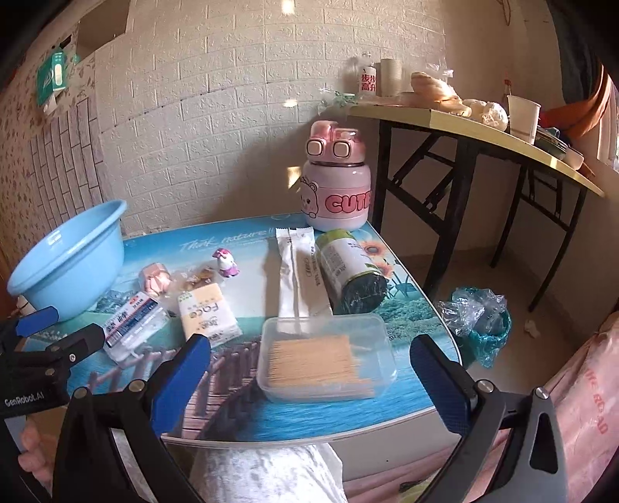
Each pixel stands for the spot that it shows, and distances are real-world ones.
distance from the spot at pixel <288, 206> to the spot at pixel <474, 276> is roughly 40.9 in
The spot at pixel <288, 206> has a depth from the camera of 34.4 in.
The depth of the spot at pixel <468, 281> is 41.2 in.
